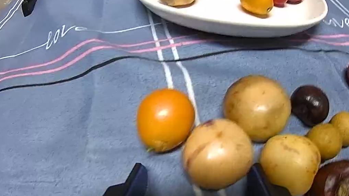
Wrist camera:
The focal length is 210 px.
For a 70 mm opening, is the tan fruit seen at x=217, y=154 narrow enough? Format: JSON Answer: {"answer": true}
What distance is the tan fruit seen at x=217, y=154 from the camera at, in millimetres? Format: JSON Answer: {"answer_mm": 104}
